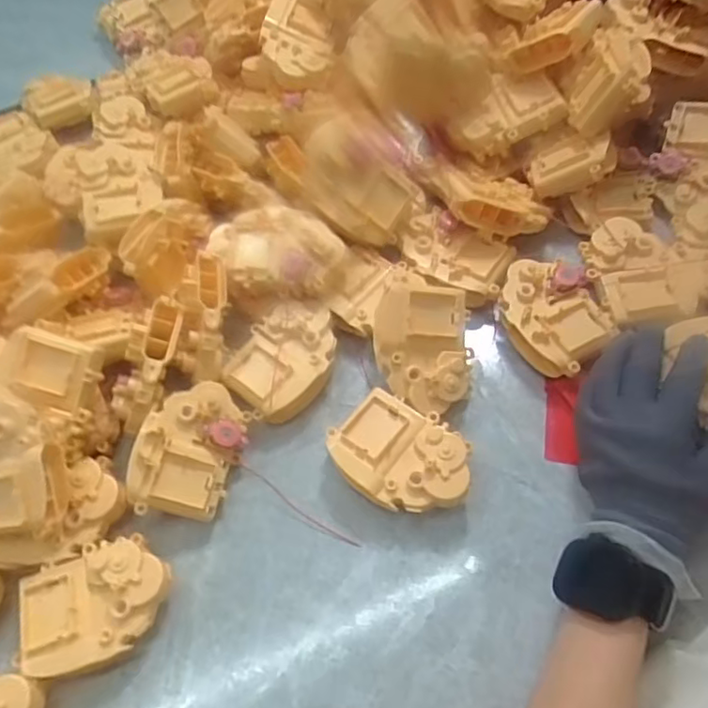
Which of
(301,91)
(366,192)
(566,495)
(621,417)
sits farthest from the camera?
(301,91)

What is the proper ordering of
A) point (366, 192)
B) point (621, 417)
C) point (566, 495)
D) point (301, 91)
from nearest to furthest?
point (621, 417), point (566, 495), point (366, 192), point (301, 91)

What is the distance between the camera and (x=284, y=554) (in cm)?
43.2

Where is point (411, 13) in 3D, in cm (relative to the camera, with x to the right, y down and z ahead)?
(5.3, -31.1, 55.6)

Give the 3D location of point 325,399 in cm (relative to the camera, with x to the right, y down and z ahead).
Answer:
(-2.3, 3.7, 49.2)

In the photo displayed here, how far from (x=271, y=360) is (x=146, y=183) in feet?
0.699

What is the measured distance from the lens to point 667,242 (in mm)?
497

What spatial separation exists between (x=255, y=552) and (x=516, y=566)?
0.182 m

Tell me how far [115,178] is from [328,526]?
1.186ft

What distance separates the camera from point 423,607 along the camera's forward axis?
0.404 meters

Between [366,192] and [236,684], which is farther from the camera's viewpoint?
[366,192]

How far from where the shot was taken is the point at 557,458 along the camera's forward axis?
0.447 m

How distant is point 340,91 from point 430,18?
0.108 metres

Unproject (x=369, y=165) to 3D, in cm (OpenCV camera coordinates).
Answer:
(1.3, -15.3, 49.5)

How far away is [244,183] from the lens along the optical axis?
521mm

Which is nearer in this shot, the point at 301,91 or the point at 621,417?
the point at 621,417

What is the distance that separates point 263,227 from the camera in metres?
0.499

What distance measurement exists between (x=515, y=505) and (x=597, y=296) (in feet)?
0.598

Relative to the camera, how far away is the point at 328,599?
414 mm

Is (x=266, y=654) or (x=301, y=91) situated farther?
(x=301, y=91)

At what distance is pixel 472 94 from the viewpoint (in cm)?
52.6

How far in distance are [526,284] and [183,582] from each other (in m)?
0.341

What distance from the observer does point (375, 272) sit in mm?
510
